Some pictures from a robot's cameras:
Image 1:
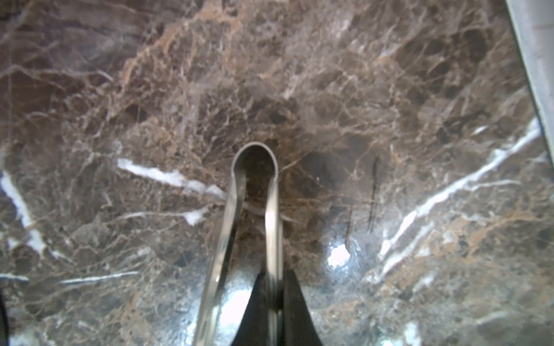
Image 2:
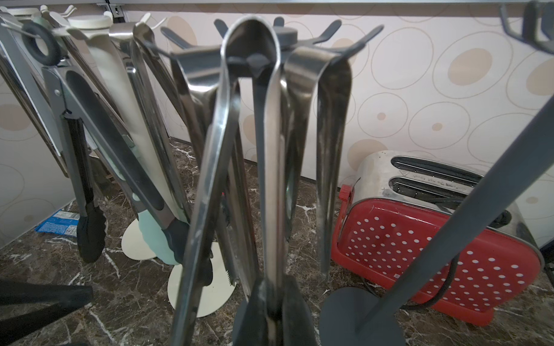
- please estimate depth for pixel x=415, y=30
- ~36.7 cm
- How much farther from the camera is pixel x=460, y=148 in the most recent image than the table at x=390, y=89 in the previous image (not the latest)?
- 35.9 cm
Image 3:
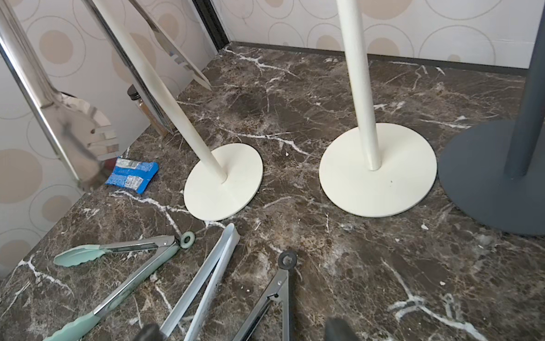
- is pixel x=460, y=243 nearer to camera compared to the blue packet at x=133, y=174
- yep
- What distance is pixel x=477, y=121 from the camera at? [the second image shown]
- ~40.6 cm
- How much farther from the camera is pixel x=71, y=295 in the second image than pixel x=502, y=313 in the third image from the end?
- 6.0 cm
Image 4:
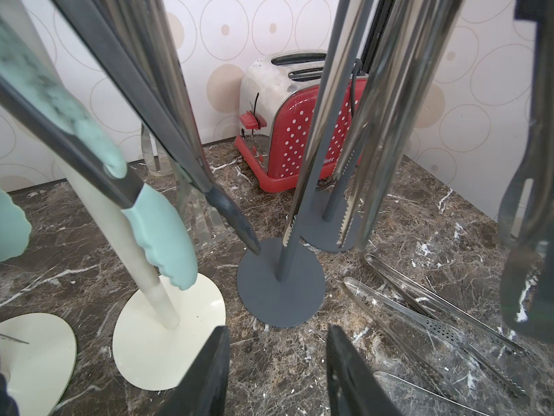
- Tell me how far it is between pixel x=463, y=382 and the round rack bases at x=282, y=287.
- ~26.3 cm
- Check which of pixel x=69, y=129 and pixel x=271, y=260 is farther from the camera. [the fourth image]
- pixel x=271, y=260
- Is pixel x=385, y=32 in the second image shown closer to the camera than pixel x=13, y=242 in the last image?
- nope
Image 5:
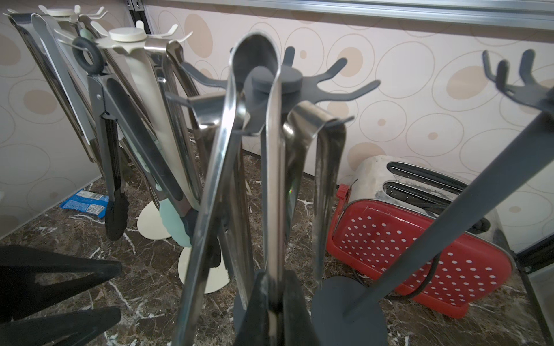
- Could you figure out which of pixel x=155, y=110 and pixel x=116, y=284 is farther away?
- pixel x=116, y=284
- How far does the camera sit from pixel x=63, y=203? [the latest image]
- ~52.4 cm
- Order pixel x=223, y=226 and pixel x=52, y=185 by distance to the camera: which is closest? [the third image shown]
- pixel x=223, y=226
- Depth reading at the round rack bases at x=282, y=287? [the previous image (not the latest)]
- ~35.7 cm
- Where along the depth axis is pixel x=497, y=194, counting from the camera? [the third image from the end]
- ~34.7 cm
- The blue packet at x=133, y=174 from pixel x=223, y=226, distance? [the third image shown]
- ~24.0 cm
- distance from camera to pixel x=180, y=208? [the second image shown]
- ~22.8 cm
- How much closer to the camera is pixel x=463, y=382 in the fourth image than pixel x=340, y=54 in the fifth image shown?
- 13.6 cm
